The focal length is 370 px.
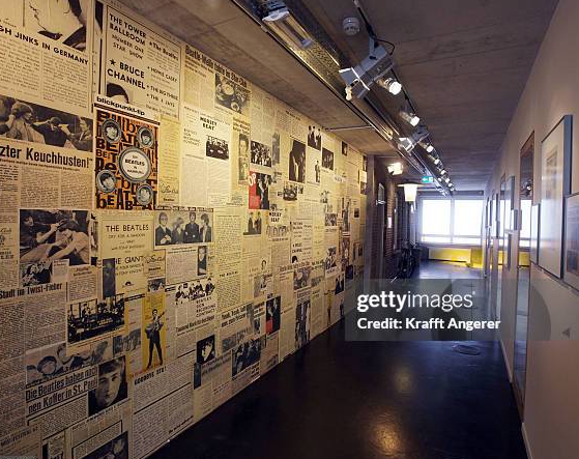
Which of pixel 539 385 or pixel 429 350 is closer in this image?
pixel 539 385

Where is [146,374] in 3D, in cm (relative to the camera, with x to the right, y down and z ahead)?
(-80, 82, 207)

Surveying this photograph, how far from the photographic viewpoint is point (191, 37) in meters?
2.19

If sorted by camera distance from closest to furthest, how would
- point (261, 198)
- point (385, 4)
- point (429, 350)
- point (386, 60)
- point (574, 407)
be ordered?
point (574, 407) < point (385, 4) < point (386, 60) < point (261, 198) < point (429, 350)

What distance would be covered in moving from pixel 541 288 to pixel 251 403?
208 cm

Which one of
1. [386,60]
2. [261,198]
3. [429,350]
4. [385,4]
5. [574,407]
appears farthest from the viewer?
[429,350]

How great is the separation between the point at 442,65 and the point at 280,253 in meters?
2.01

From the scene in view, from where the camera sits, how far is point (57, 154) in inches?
62.9

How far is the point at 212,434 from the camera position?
7.70 ft

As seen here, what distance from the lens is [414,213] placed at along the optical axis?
502 inches

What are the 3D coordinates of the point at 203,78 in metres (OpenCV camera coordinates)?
(-0.57, -1.00, 2.40)

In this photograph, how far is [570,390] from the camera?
146cm

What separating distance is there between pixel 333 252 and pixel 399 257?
465 cm

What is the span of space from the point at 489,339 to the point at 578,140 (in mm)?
3677

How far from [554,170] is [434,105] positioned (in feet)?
6.39

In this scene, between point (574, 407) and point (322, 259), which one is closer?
point (574, 407)

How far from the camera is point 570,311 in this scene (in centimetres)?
150

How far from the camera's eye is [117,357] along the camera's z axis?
1.90 meters

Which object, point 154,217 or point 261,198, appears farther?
point 261,198

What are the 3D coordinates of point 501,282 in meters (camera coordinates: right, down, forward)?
(2.47, 0.61, 4.29)

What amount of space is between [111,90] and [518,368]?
11.0 ft

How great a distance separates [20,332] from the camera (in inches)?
58.8

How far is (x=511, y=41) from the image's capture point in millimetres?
2250
